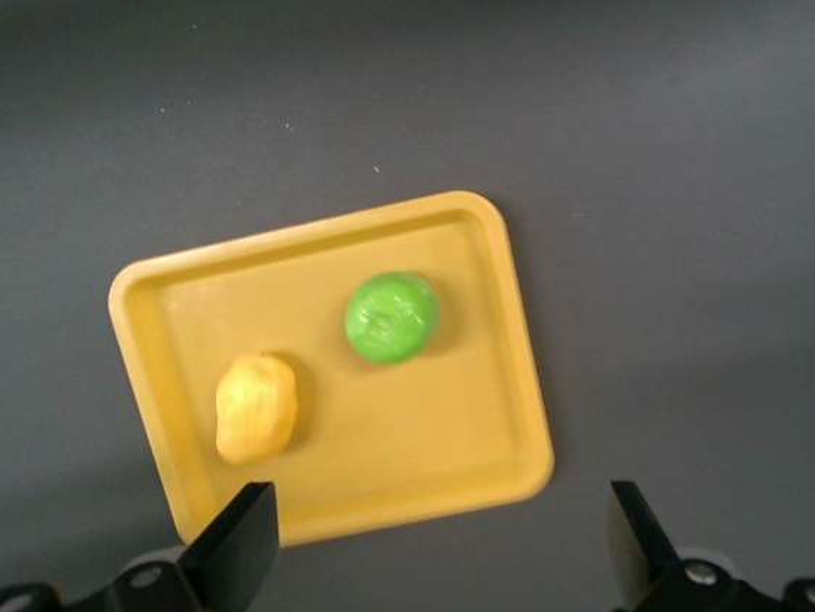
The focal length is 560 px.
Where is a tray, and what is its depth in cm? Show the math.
Pixel: (440, 432)
Edge pixels: (144, 420), (526, 336)
Apparent span = sqrt((526 - 144)**2 + (420 - 336)**2) = 391 px
Real span ~ 32.8 cm
Depth = focal length * real span / apparent span = 560 * 32.8 / 391 = 47.0 cm
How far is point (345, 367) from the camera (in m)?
0.490
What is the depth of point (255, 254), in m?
0.454
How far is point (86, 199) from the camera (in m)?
0.470
